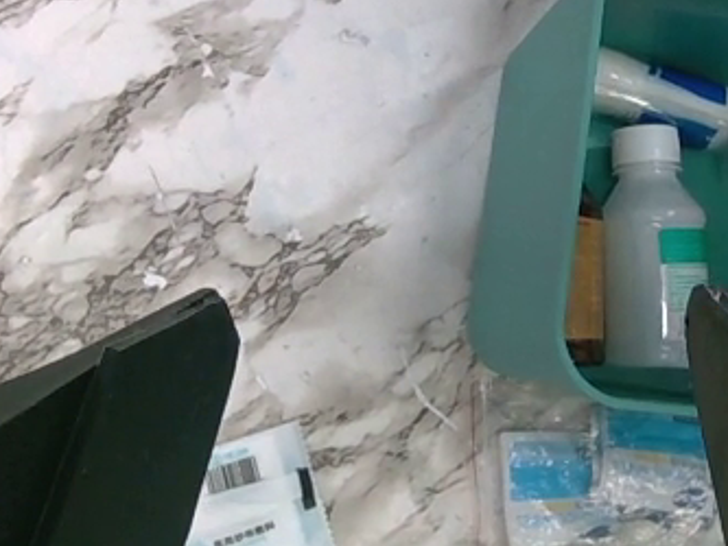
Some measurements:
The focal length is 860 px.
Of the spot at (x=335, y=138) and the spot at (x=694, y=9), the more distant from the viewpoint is the spot at (x=335, y=138).
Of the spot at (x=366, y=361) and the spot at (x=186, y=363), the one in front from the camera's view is the spot at (x=186, y=363).
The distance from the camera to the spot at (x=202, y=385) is 14 cm.
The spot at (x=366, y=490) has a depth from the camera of 35 cm.
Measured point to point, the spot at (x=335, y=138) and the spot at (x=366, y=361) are 9 cm apart.
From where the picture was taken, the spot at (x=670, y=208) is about 33 cm away.
